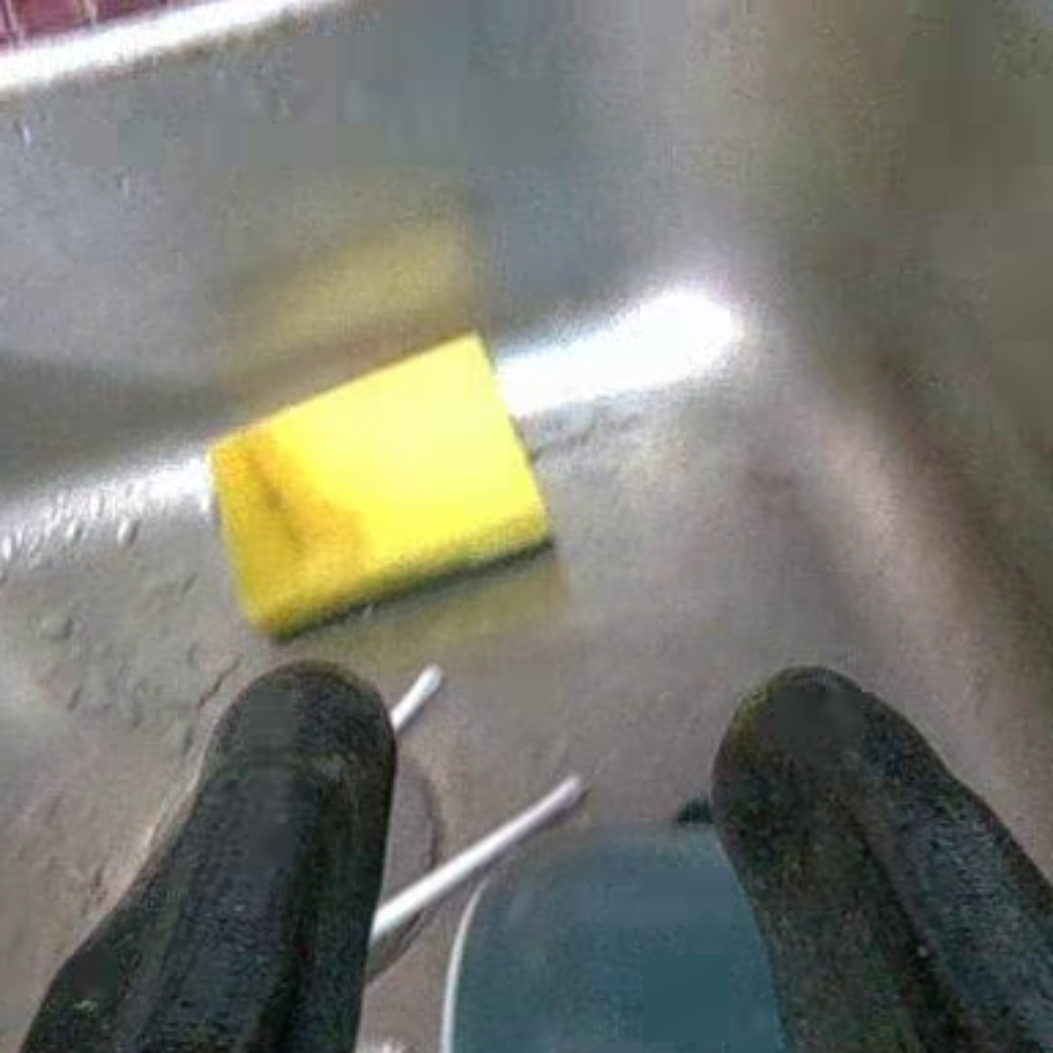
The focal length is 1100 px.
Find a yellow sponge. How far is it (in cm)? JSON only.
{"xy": [378, 485], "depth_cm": 30.8}
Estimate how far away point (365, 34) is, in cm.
23.9
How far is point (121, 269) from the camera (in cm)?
28.0
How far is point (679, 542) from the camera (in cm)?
30.6
